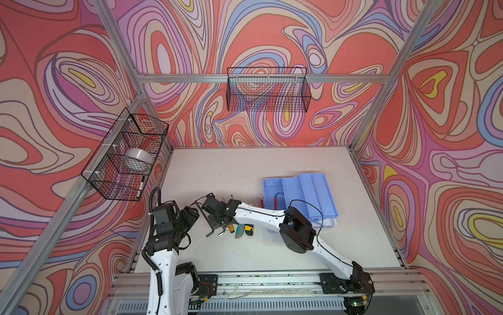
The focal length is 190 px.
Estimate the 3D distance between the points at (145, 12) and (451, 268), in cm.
143.9
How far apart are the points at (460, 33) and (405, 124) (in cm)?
32.9
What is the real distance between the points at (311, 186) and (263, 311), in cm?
53.9
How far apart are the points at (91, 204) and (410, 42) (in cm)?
138.6
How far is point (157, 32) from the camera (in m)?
0.793
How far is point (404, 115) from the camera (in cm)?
85.1
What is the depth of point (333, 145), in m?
1.291
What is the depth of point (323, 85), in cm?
99.2
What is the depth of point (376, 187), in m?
1.047
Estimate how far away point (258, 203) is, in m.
0.908
